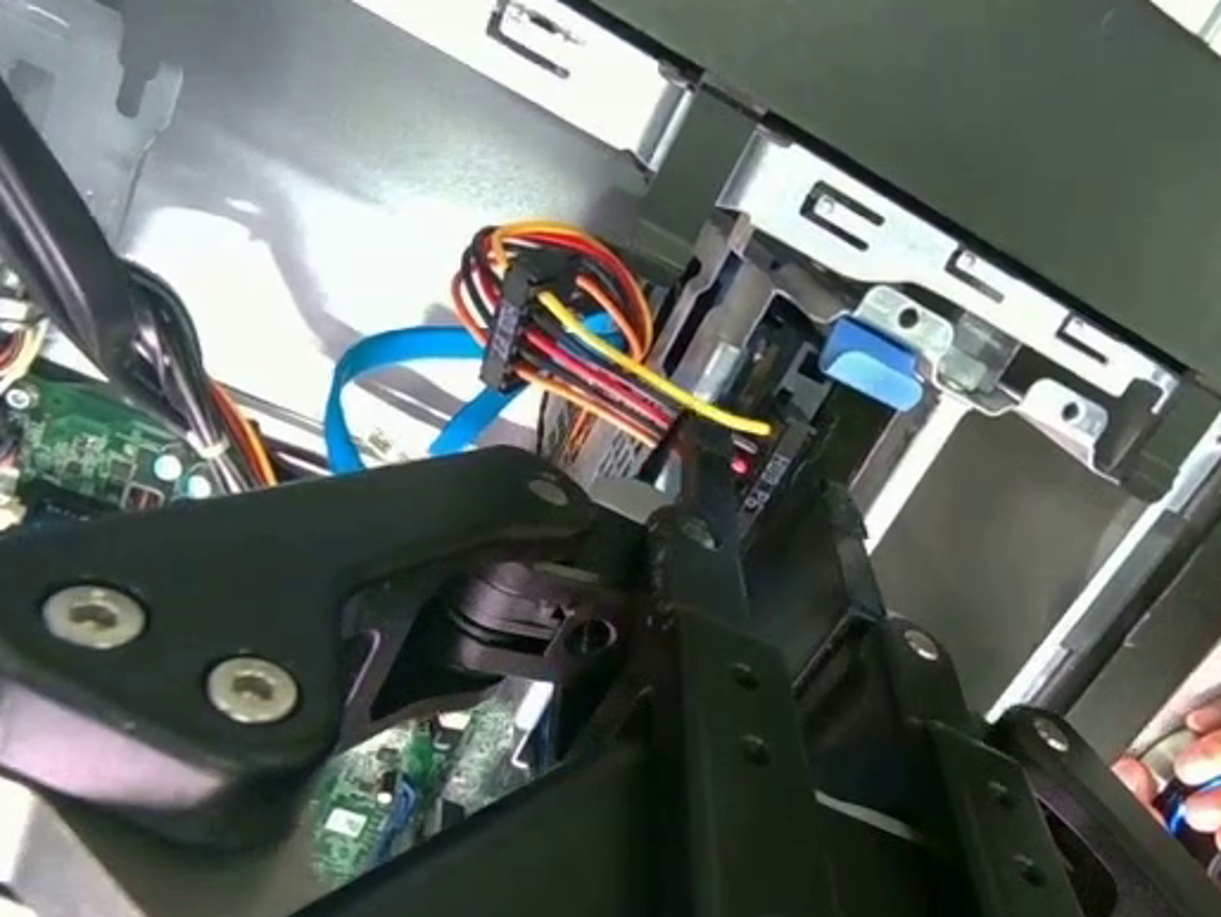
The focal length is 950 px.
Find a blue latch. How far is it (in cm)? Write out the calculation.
Location: (868, 359)
Edge pixels: (824, 338), (922, 386)
Apparent size = √((922 - 824)² + (386 - 338)²) = 109 px
Actual size ≈ 1.8 cm
Distance = focal length · actual size / apparent size = 950 · 1.8 / 109 = 15.7 cm
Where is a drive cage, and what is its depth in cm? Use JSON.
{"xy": [982, 345], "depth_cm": 15.7}
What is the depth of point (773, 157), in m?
0.128
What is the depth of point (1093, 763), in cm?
11.9
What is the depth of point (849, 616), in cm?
12.8
